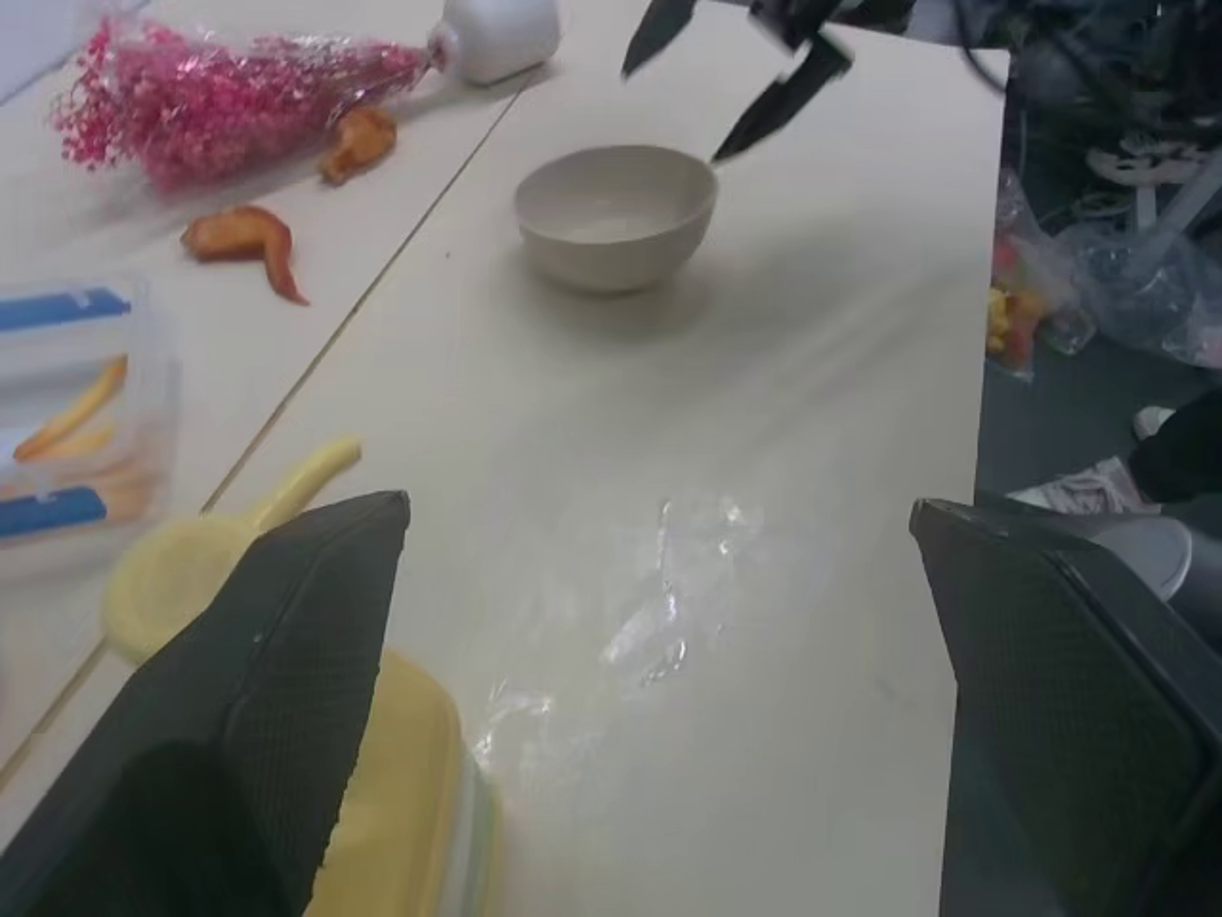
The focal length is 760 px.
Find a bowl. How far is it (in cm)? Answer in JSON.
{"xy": [600, 247], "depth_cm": 39.7}
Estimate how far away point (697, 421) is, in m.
0.386
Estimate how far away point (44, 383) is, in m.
0.406
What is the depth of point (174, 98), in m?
0.472
